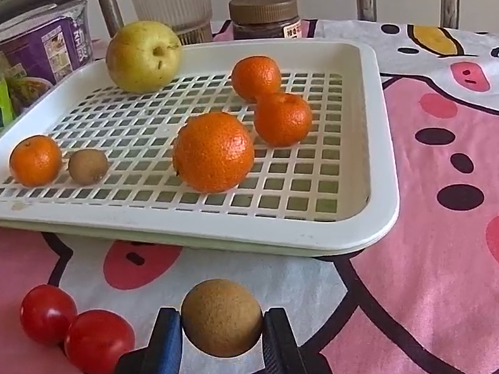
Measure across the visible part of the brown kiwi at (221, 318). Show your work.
Actual span ≈ 2.6 cm
Edges: (221, 278), (221, 358)
Span in pixels = 358 − 278 = 80 px
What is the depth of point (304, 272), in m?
0.19
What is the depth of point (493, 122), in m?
0.25
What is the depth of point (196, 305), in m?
0.12
